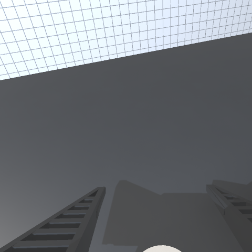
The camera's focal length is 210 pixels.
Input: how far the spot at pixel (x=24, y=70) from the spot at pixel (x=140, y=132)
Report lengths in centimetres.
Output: 40.3 centimetres or so.
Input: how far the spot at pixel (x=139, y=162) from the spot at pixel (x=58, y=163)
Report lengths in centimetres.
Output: 7.6 centimetres or so.
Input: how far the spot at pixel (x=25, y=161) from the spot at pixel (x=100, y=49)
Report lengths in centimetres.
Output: 39.0 centimetres or so.
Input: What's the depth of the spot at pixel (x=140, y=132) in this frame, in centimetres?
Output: It's 22.7 centimetres away.
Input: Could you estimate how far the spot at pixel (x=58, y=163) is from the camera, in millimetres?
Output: Somewhere near 205 millimetres.
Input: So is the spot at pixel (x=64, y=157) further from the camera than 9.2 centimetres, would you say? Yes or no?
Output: yes
